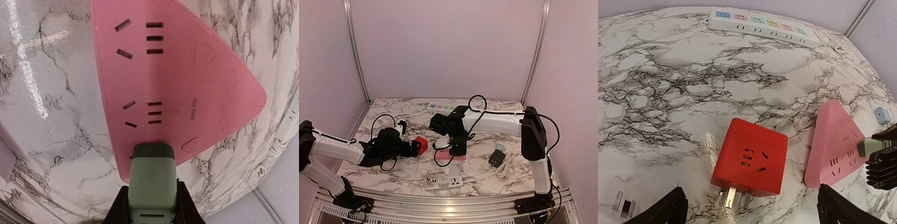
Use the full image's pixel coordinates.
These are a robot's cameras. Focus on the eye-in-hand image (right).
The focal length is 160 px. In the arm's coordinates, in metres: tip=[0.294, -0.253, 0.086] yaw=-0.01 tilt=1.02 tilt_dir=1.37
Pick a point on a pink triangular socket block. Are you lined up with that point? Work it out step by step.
Pink triangular socket block: pixel (834, 144)
Going straight down, the gripper lands at: (736, 199)
Gap right in the image ~ 0.129 m
Gap up in the image ~ 0.063 m
Image right, in the arm's axes = (cos(yaw), sin(yaw)) = (cos(-0.01), sin(-0.01)) = (1.000, -0.010)
Image up, in the arm's axes = (-sin(yaw), cos(yaw)) = (0.010, 1.000)
Move = gap right * image right + gap up * image up = 0.129 * (1.000, -0.010) + 0.063 * (0.010, 1.000) = (0.130, 0.062) m
New position = tip + move = (0.294, -0.253) + (0.130, 0.062) = (0.424, -0.191) m
Distance to move = sqrt(0.130**2 + 0.062**2) = 0.144 m
Lined up (within 0.02 m)? 0.144 >= 0.02, so no
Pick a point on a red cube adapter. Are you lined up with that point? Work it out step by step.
Red cube adapter: pixel (749, 161)
Going straight down, the gripper lands at: (736, 199)
Gap right in the image ~ 0.005 m
Gap up in the image ~ 0.032 m
Image right, in the arm's axes = (cos(yaw), sin(yaw)) = (cos(-0.01), sin(-0.01)) = (1.000, -0.010)
Image up, in the arm's axes = (-sin(yaw), cos(yaw)) = (0.010, 1.000)
Move = gap right * image right + gap up * image up = 0.005 * (1.000, -0.010) + 0.032 * (0.010, 1.000) = (0.005, 0.032) m
New position = tip + move = (0.294, -0.253) + (0.005, 0.032) = (0.299, -0.221) m
Distance to move = sqrt(0.005**2 + 0.032**2) = 0.032 m
Lined up (within 0.02 m)? 0.032 >= 0.02, so no
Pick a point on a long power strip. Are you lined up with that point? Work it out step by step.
Long power strip: pixel (764, 27)
Going straight down, the gripper lands at: (736, 199)
Gap right in the image ~ 0.050 m
Gap up in the image ~ 0.346 m
Image right, in the arm's axes = (cos(yaw), sin(yaw)) = (cos(-0.01), sin(-0.01)) = (1.000, -0.010)
Image up, in the arm's axes = (-sin(yaw), cos(yaw)) = (0.010, 1.000)
Move = gap right * image right + gap up * image up = 0.050 * (1.000, -0.010) + 0.346 * (0.010, 1.000) = (0.053, 0.345) m
New position = tip + move = (0.294, -0.253) + (0.053, 0.345) = (0.347, 0.092) m
Distance to move = sqrt(0.053**2 + 0.345**2) = 0.349 m
Lined up (within 0.02 m)? 0.349 >= 0.02, so no
